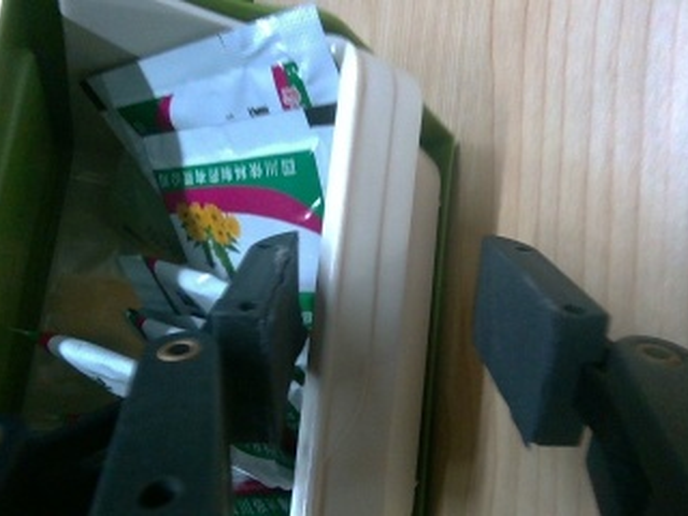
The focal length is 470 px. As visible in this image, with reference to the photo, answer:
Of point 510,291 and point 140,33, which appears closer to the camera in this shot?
point 510,291

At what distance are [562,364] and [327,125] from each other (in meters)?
0.072

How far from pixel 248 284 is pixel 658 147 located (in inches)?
3.63

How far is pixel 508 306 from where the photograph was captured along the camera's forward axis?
8.5 centimetres

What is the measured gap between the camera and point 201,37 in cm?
10.9

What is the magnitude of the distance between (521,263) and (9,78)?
115mm

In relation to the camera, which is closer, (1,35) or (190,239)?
(1,35)

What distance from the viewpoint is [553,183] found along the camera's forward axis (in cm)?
12.3

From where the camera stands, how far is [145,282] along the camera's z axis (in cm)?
15.4

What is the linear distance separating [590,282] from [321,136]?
0.239 feet

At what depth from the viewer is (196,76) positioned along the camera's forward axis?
0.387 ft

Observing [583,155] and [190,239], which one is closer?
[583,155]

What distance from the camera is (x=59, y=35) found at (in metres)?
0.111

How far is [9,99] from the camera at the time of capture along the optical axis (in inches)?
4.03

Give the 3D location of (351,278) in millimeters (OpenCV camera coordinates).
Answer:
(2, 4, 97)

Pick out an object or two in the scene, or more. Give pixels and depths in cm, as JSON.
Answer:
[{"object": "green-and-white sachets", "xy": [235, 183], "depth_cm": 12.8}]

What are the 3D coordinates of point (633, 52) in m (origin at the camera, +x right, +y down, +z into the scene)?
(0.069, -0.049, 0.109)

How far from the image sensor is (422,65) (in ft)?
0.616
